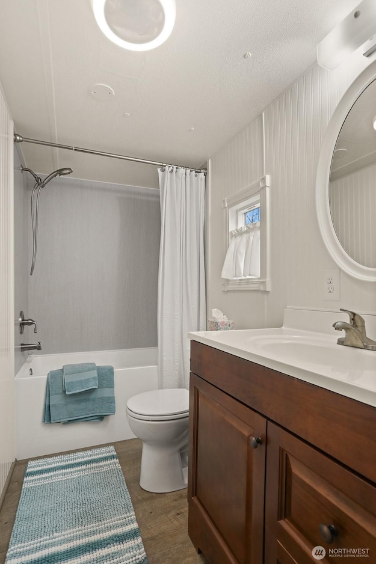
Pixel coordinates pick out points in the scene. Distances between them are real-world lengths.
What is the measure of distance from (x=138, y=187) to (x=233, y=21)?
7.54ft

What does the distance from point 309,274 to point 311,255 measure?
9cm

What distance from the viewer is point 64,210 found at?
321cm

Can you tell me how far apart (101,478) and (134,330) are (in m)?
1.64

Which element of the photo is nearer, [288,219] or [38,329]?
[288,219]

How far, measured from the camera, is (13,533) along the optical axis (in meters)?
1.47

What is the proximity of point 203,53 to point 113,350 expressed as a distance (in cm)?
267

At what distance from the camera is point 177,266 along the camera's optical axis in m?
2.66

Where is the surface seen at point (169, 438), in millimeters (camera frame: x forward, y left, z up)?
(1769, 103, -857)

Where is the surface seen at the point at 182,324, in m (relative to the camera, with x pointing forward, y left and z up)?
(2.66, 0.05, -0.35)

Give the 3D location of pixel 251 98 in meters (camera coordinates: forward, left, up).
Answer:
(1.84, -0.36, 1.05)

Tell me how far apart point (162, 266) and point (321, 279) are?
1428mm

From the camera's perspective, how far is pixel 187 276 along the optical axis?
2691mm

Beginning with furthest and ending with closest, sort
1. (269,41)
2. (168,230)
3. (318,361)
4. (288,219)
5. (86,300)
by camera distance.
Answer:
(86,300) → (168,230) → (288,219) → (269,41) → (318,361)

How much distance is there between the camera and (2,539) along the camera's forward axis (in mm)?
1450

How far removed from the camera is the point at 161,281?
2.66 m

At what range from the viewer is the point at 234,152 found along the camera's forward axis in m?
2.28

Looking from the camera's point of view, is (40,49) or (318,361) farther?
(40,49)

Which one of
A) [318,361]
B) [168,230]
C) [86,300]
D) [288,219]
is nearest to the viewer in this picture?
[318,361]

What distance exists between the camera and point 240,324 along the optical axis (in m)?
2.16

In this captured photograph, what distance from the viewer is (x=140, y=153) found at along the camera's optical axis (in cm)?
261

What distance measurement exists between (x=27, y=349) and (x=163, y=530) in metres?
1.75
